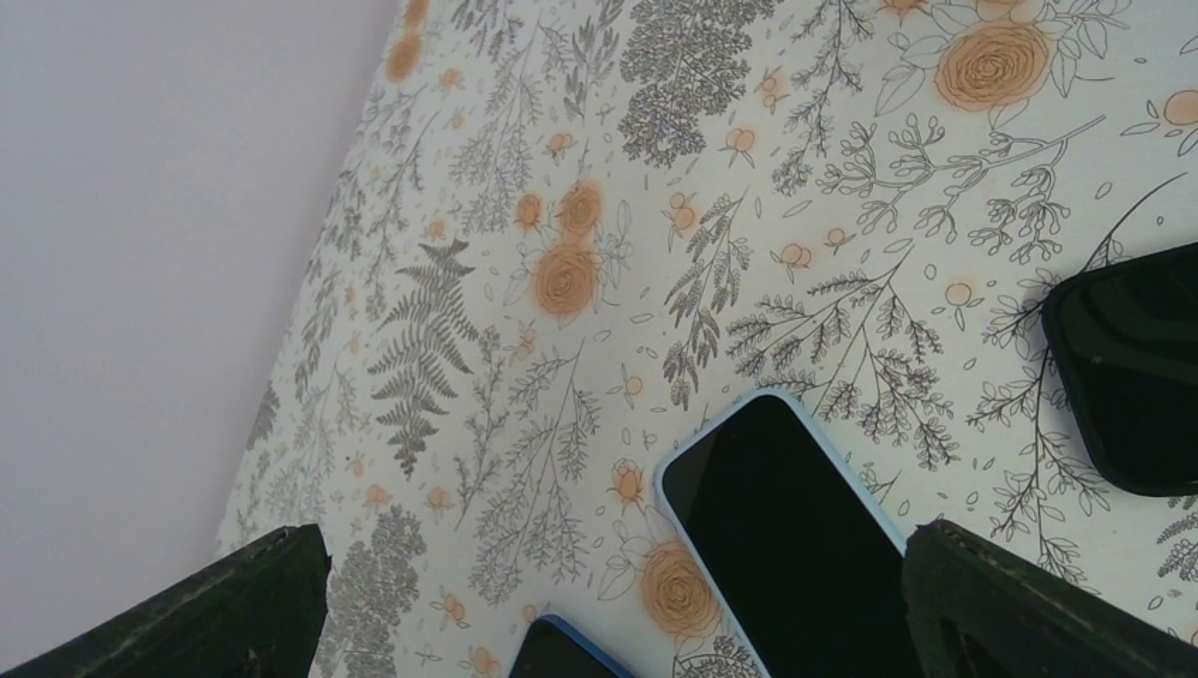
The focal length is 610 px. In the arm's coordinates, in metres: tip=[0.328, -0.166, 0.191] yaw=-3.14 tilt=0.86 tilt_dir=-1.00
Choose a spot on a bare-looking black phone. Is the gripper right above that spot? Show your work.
Bare-looking black phone: at (1121, 311)
Going straight down, the gripper lands at: (854, 520)
Offset right in the image ≈ 0.093 m
Offset up in the image ≈ 0.068 m
Image right, in the arm's axes = (cos(yaw), sin(yaw)) = (cos(-3.14), sin(-3.14)) = (-1.000, -0.002)
Image up, in the arm's axes = (-sin(yaw), cos(yaw)) = (0.002, -1.000)
Move = offset right × image right + offset up × image up = 0.093 × (-1.000, -0.002) + 0.068 × (0.002, -1.000) = (-0.093, -0.068) m
Target = tip + move = (0.328, -0.166) + (-0.093, -0.068) = (0.235, -0.234) m
Length of the move = √((-0.093)² + (-0.068)²) = 0.115 m
Lined up (within 0.02 m)? 0.115 ≥ 0.02, so no
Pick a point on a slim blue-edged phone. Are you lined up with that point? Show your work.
Slim blue-edged phone: at (791, 537)
Going straight down, the gripper lands at: (854, 520)
Offset right in the image ≈ -0.024 m
Offset up in the image ≈ -0.007 m
Image right, in the arm's axes = (cos(yaw), sin(yaw)) = (cos(-3.14), sin(-3.14)) = (-1.000, -0.002)
Image up, in the arm's axes = (-sin(yaw), cos(yaw)) = (0.002, -1.000)
Move = offset right × image right + offset up × image up = -0.024 × (-1.000, -0.002) + (-0.007) × (0.002, -1.000) = (0.024, 0.007) m
Target = tip + move = (0.328, -0.166) + (0.024, 0.007) = (0.352, -0.159) m
Length of the move = √(0.024² + 0.007²) = 0.025 m
Lined up (within 0.02 m)? 0.025 ≥ 0.02, so no
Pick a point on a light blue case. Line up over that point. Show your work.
Light blue case: at (780, 394)
Going straight down, the gripper lands at: (854, 520)
Offset right in the image ≈ -0.024 m
Offset up in the image ≈ 0.051 m
Image right, in the arm's axes = (cos(yaw), sin(yaw)) = (cos(-3.14), sin(-3.14)) = (-1.000, -0.002)
Image up, in the arm's axes = (-sin(yaw), cos(yaw)) = (0.002, -1.000)
Move = offset right × image right + offset up × image up = -0.024 × (-1.000, -0.002) + 0.051 × (0.002, -1.000) = (0.024, -0.051) m
Target = tip + move = (0.328, -0.166) + (0.024, -0.051) = (0.352, -0.217) m
Length of the move = √(0.024² + (-0.051)²) = 0.056 m
Lined up before moving (within 0.02 m)? 0.056 ≥ 0.02, so no
